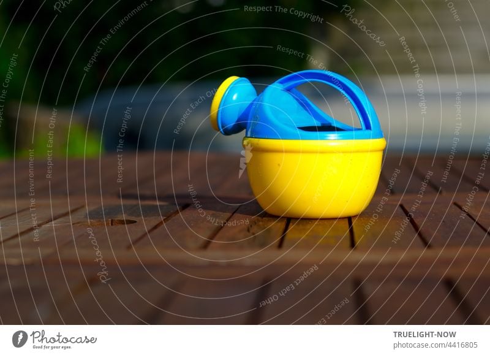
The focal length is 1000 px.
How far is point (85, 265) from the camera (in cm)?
69.0
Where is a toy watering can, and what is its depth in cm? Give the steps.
Pixel: (303, 146)
Opposite edges: (217, 89), (373, 192)
Span in pixels = √((373 − 217)² + (192 − 89)²) = 187 px
Physical span ≈ 14.6 cm
Depth = focal length × physical span ÷ span in pixels = 1000 × 14.6 ÷ 187 = 78.1 cm
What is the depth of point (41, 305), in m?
0.655
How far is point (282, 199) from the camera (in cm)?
79.3
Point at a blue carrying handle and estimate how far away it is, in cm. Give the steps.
Pixel: (343, 88)
Opposite edges: (296, 72), (381, 131)
Span in pixels = √((381 − 296)² + (131 − 72)²) = 103 px
Physical span ≈ 8.2 cm
Depth = focal length × physical span ÷ span in pixels = 1000 × 8.2 ÷ 103 = 79.6 cm
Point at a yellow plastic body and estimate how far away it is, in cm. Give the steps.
Pixel: (313, 176)
Opposite edges: (248, 175), (378, 176)
Span in pixels = √((378 − 248)² + (176 − 175)²) = 130 px
Physical span ≈ 10.1 cm
Depth = focal length × physical span ÷ span in pixels = 1000 × 10.1 ÷ 130 = 77.7 cm
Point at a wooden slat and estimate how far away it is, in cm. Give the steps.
Pixel: (409, 303)
Opposite edges: (361, 298), (458, 309)
Span in pixels = √((458 − 361)² + (309 − 298)²) = 98 px
Physical span ≈ 6.3 cm
Depth = focal length × physical span ÷ span in pixels = 1000 × 6.3 ÷ 98 = 64.3 cm
